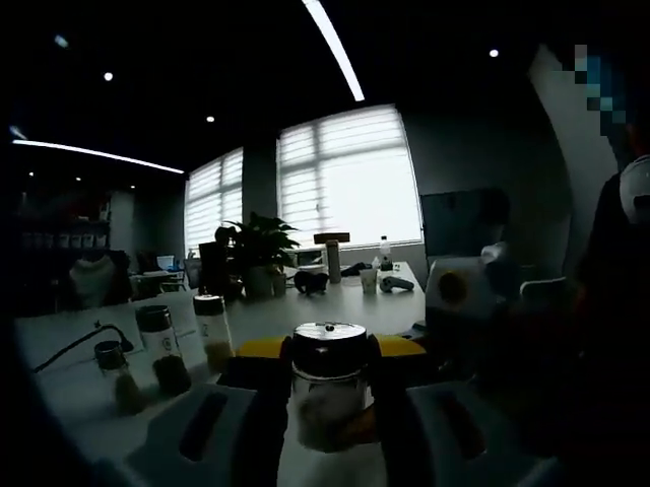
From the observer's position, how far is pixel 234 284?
33.23 inches

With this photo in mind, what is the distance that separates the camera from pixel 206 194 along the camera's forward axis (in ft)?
10.71

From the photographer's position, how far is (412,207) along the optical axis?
218.7cm

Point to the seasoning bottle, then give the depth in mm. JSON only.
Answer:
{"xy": [327, 398], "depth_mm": 94}

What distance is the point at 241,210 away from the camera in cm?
296.2

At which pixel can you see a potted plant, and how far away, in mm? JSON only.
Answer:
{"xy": [259, 254], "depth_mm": 873}

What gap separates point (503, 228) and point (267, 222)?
1652 mm

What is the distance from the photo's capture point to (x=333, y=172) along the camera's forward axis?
250.2 centimetres

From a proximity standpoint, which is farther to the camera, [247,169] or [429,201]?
[247,169]

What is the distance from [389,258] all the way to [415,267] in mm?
1176

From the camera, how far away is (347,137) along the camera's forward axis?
7.982 ft

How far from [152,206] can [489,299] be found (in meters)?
5.72

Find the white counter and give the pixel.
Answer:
[76, 380]

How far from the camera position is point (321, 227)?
2554 mm

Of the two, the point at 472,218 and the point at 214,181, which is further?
the point at 214,181

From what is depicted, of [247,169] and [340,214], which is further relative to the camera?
[247,169]

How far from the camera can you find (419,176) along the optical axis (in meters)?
2.07

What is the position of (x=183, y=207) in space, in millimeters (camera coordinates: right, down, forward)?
(-2935, -701, 3425)

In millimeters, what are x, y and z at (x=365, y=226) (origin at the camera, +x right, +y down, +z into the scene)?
(368, -183, 2378)

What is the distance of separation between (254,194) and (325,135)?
50.06 inches
